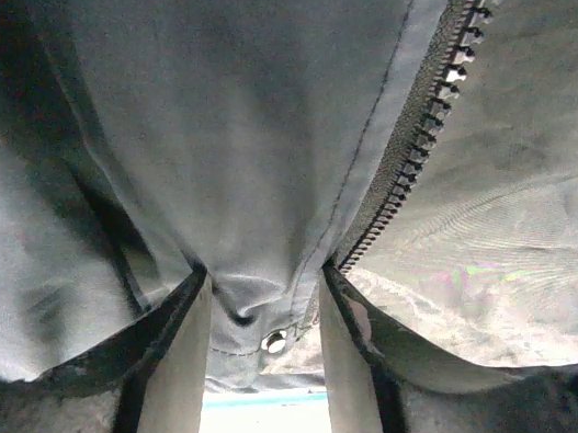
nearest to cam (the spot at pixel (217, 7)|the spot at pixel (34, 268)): spot at pixel (217, 7)
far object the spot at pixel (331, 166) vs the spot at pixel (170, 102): spot at pixel (331, 166)
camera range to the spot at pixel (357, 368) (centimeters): 8
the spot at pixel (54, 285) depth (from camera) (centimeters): 10
